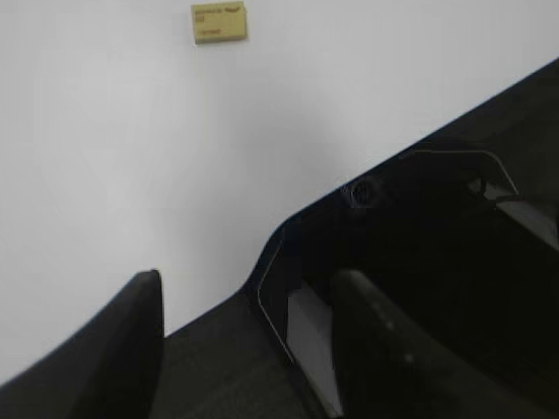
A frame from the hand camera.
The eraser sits 30 cm from the camera.
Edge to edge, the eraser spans 2 cm.
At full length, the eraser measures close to 3 cm.
